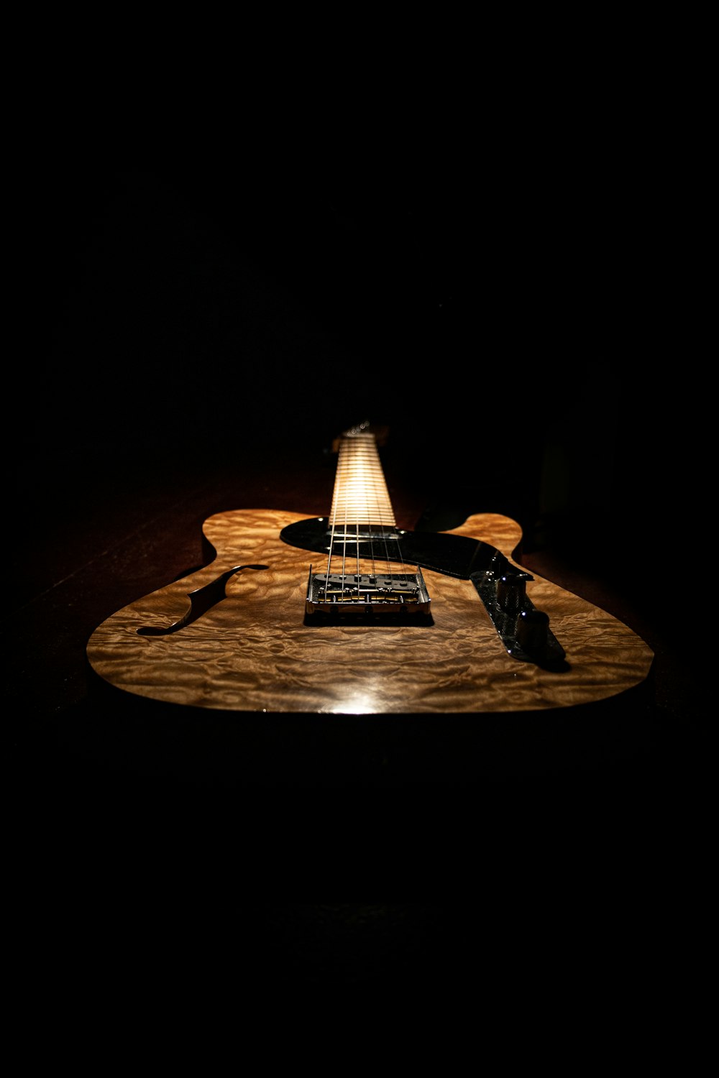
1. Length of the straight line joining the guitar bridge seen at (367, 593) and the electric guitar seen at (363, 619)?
2.7 centimeters
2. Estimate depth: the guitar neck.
68.7 centimeters
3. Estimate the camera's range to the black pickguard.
53.8 centimeters
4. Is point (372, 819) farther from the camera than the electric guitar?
no
